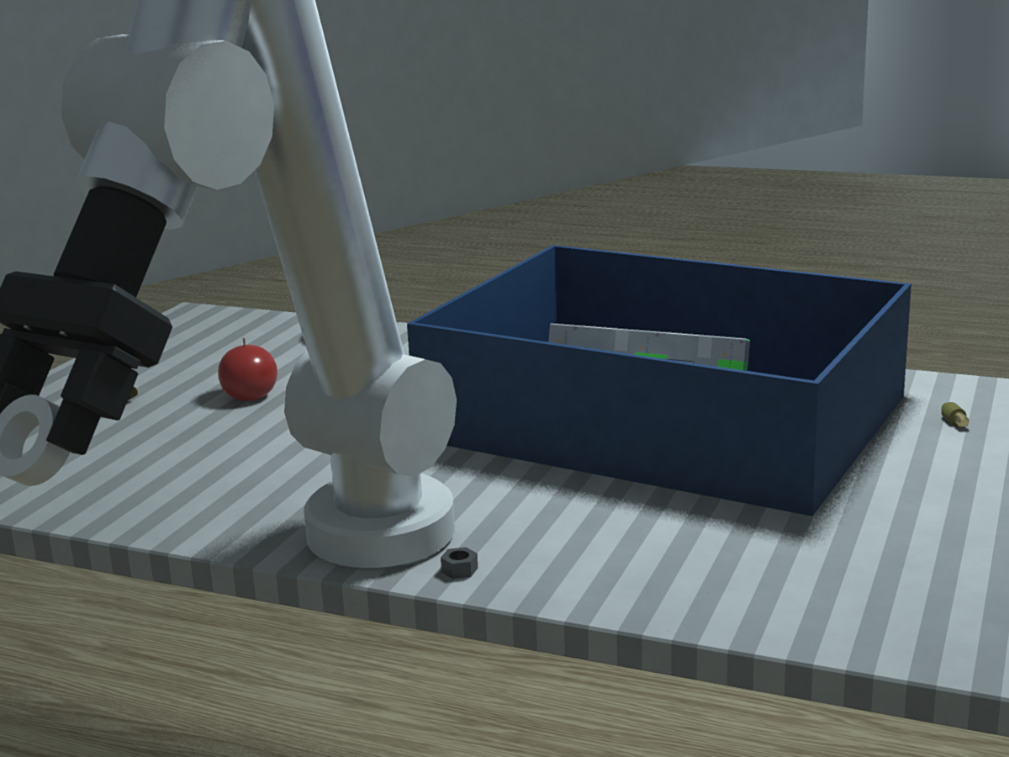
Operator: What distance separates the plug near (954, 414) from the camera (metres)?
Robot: approx. 1.33 metres
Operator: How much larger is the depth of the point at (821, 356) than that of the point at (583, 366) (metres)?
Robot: approx. 0.20 metres
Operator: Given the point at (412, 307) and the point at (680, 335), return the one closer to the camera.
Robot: the point at (680, 335)
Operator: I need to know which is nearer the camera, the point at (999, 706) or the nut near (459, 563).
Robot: the point at (999, 706)
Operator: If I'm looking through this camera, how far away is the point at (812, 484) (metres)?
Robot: approx. 1.16 metres
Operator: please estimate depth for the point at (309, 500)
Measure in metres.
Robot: approx. 1.16 metres
